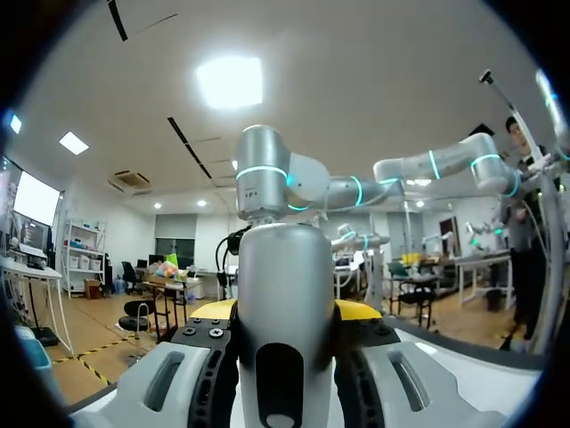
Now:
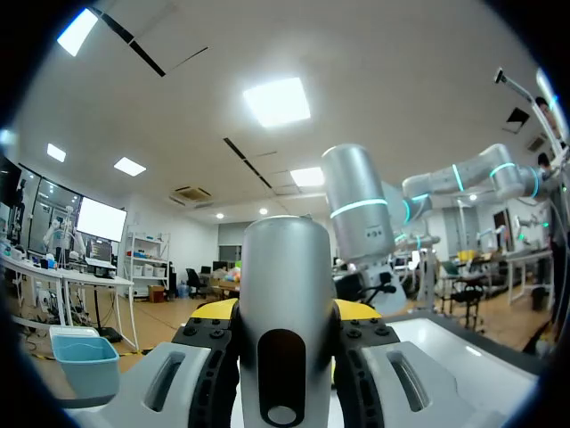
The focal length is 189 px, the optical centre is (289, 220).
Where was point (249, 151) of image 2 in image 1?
[192, 134]
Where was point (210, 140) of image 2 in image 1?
[155, 118]
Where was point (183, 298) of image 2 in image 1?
[120, 294]
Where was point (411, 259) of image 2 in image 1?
[352, 259]
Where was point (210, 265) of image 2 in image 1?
[146, 258]
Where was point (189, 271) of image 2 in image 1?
[125, 264]
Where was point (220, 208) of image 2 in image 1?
[158, 197]
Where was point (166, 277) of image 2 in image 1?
[101, 271]
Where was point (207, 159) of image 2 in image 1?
[148, 140]
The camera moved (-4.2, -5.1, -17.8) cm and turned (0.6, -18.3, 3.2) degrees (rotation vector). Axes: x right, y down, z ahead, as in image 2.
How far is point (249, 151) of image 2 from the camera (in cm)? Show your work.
In image 1: (192, 134)
Lens distortion: too large to triangulate
Depth ≈ 263.1 cm
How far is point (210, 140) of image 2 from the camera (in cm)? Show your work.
In image 1: (155, 118)
Lens distortion: too large to triangulate
Depth ≈ 229.3 cm
